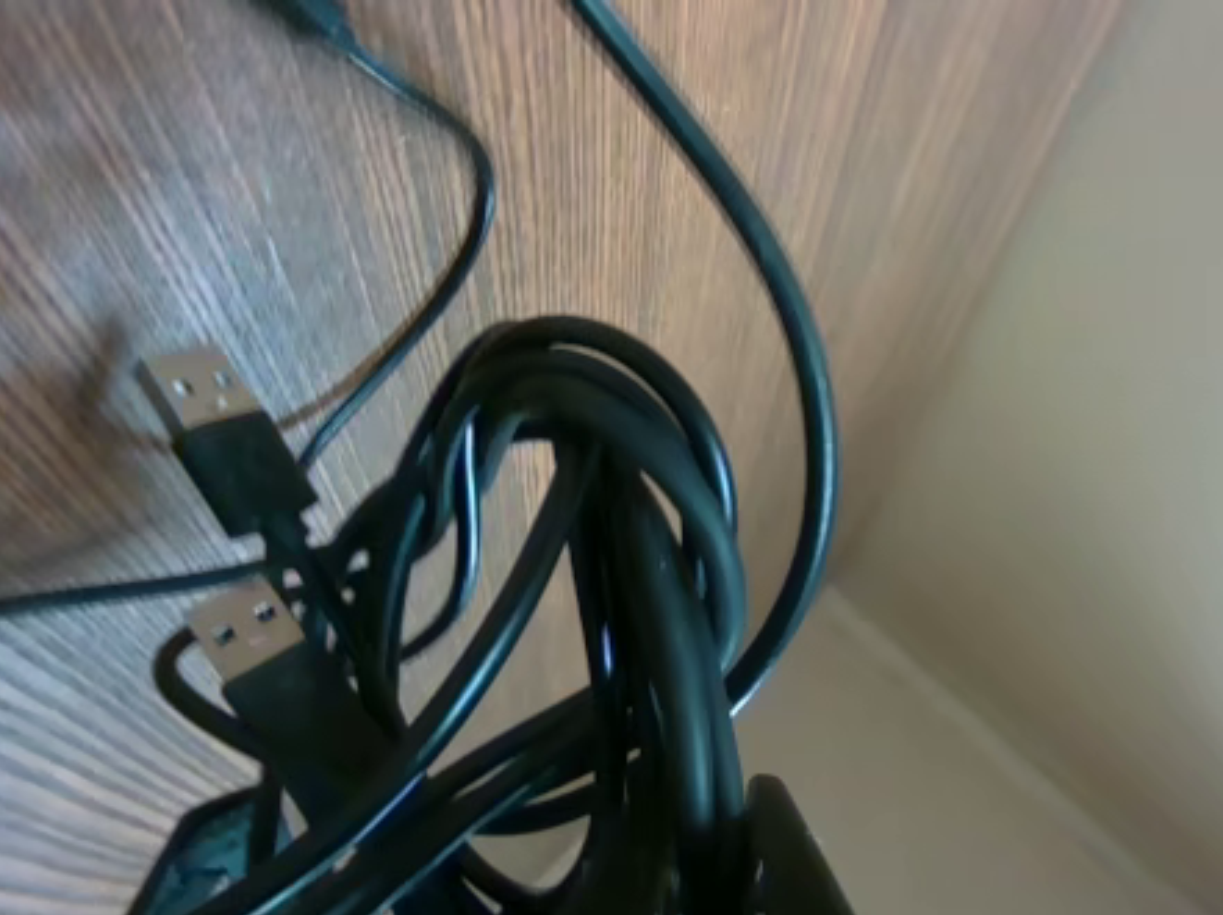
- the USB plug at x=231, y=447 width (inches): 0.6
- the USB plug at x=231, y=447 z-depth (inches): 5.8
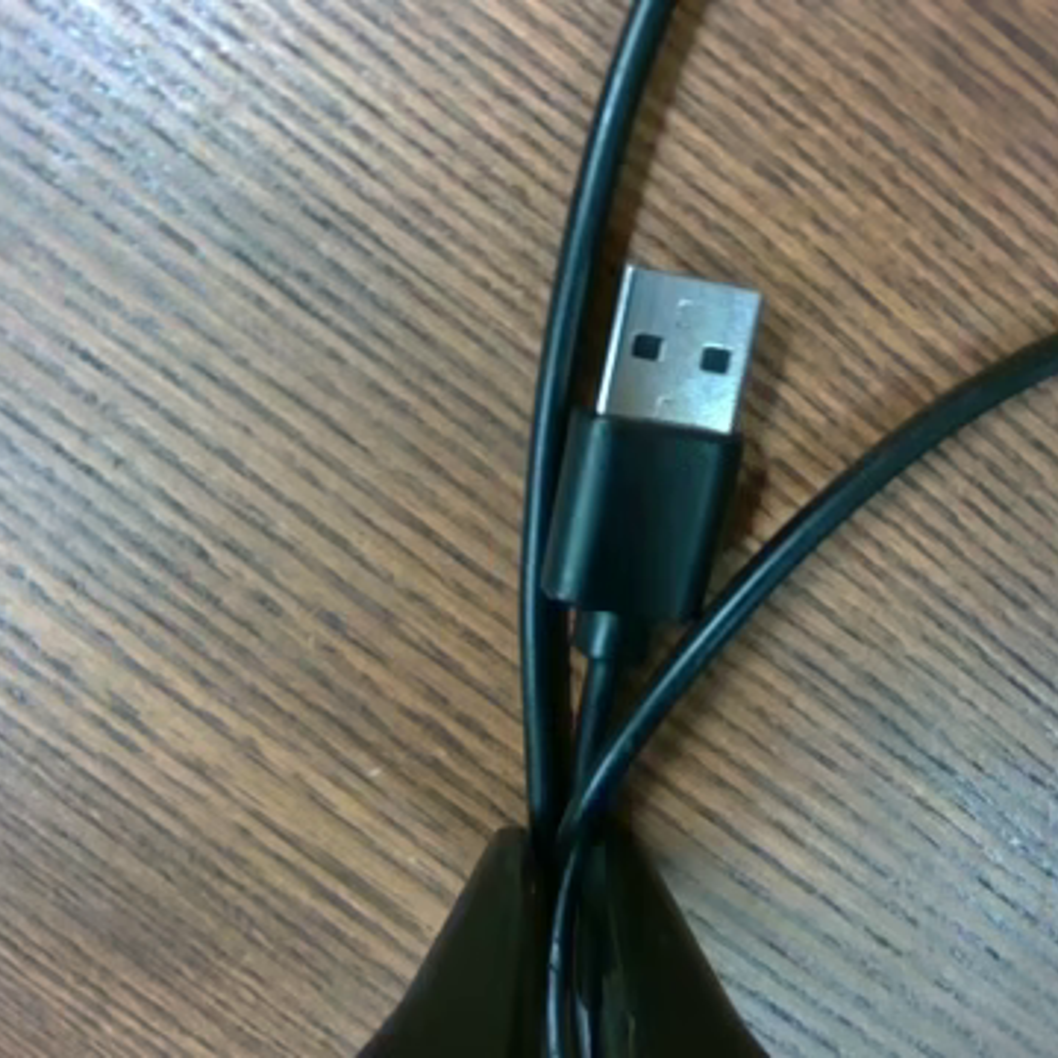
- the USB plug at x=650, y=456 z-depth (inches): 3.3
